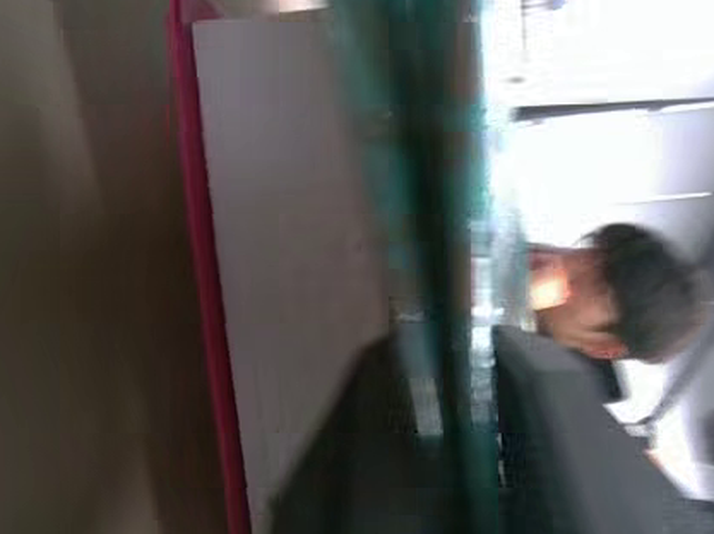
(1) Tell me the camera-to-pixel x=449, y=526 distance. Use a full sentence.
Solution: Pixel x=449, y=526 lies at roughly 2.7 in from the camera.
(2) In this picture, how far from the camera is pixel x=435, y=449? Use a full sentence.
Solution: The camera sees pixel x=435, y=449 at a depth of 2.7 in.
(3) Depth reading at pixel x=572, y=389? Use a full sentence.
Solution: The distance between the lens and pixel x=572, y=389 is 2.7 in.
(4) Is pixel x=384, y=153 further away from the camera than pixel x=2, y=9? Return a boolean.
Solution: False
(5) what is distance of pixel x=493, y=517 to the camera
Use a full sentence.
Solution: Pixel x=493, y=517 has a depth from the camera of 2.8 in.
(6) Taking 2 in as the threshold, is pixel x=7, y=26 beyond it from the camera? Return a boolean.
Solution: True
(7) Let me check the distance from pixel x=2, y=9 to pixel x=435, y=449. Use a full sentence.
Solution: Between pixel x=2, y=9 and pixel x=435, y=449, the distance is 3.1 in.
